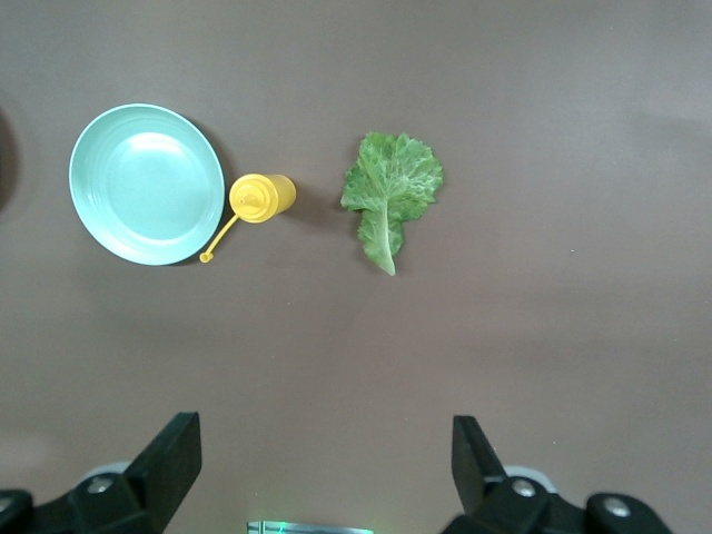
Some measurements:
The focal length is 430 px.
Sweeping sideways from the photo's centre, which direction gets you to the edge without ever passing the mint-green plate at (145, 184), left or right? right
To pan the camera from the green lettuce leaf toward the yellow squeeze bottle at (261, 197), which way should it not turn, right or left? right
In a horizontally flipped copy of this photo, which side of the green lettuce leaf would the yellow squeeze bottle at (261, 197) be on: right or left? right
